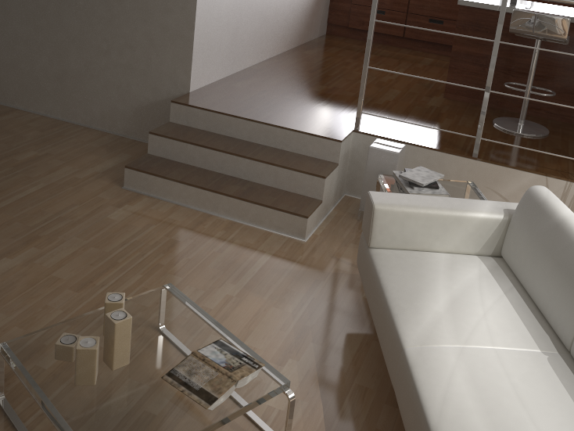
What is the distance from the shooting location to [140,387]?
2386 millimetres

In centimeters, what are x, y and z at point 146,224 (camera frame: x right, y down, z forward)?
(-78, 4, 391)

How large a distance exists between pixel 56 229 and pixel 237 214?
0.99 metres

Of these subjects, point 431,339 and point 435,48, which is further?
point 435,48

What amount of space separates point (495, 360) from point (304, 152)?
2109 millimetres

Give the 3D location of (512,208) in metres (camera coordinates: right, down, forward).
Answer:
(1.04, -0.03, 3.20)

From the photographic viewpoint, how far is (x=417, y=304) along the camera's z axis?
8.99 feet

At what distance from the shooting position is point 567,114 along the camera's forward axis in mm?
5071

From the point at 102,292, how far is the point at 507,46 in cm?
346

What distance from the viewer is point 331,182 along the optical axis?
418cm

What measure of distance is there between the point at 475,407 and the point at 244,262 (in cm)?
166

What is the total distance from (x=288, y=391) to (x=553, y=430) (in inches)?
33.1

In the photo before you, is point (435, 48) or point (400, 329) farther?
point (435, 48)

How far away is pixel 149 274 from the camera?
11.4 feet

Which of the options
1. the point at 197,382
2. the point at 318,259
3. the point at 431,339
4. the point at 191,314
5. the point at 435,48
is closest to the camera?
the point at 197,382

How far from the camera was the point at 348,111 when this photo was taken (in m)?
4.74

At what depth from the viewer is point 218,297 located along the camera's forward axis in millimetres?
3351

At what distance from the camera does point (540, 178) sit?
4.06 m

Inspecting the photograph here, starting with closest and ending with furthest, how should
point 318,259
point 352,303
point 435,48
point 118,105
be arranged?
point 352,303 → point 318,259 → point 118,105 → point 435,48

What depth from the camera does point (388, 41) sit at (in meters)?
7.06

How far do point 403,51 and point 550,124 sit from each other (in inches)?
89.2

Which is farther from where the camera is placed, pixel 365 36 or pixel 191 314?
pixel 365 36

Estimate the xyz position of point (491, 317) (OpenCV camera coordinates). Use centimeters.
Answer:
(77, 38, 270)
